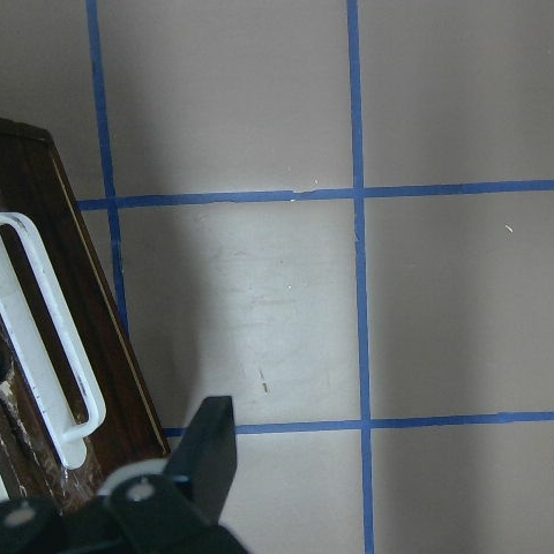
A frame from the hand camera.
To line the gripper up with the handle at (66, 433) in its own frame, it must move 112 millimetres down.
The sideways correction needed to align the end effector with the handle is 215 millimetres to the left.
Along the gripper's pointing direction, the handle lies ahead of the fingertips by 187 millimetres.
